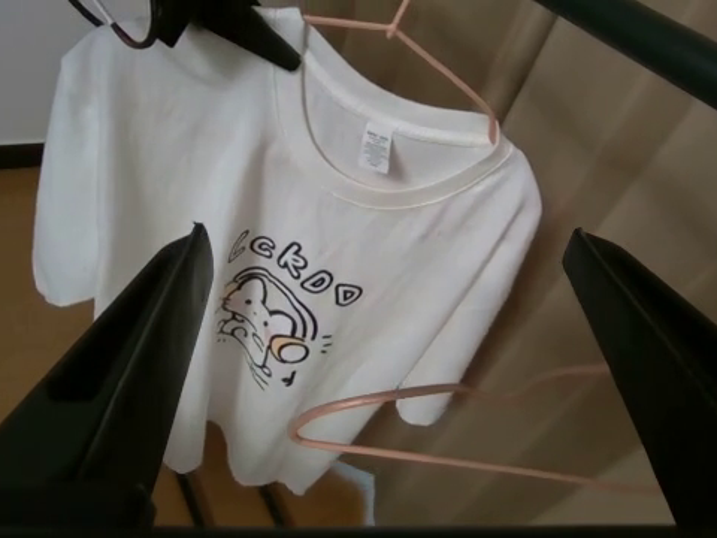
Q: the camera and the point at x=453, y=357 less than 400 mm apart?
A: no
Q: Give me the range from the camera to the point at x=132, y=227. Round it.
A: roughly 47 cm
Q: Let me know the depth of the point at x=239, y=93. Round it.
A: roughly 43 cm
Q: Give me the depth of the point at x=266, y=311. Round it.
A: roughly 59 cm
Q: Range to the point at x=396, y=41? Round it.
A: roughly 79 cm
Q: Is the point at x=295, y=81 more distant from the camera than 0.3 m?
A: yes
